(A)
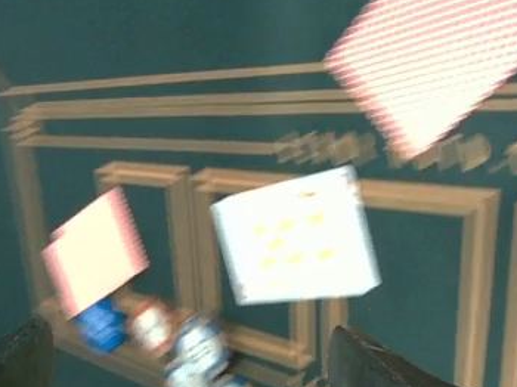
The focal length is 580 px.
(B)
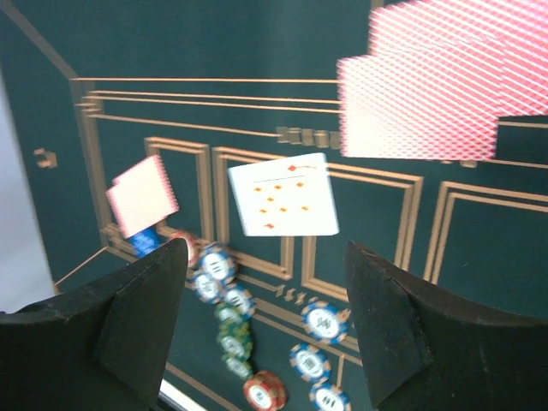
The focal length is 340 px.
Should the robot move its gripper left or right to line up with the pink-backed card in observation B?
left

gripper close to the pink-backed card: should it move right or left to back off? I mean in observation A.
right

